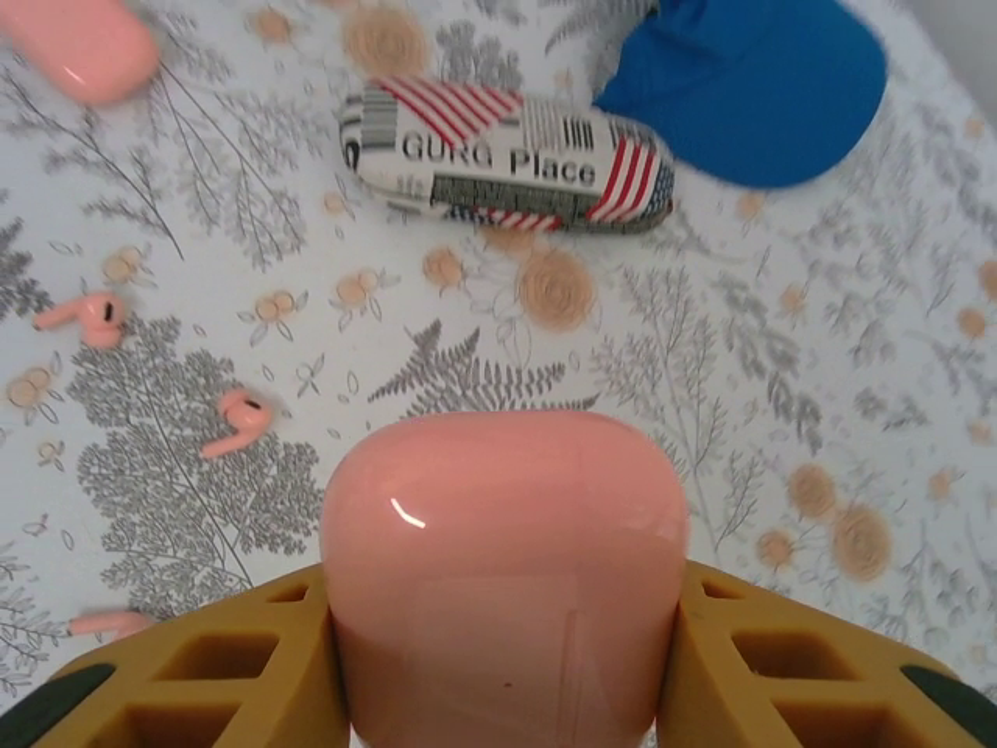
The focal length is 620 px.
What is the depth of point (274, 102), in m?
0.28
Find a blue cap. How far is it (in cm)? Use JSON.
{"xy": [759, 92], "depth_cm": 31.9}
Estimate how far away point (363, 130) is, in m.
0.26
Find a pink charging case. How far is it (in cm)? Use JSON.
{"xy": [503, 549], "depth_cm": 6.8}
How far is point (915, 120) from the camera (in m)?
0.39
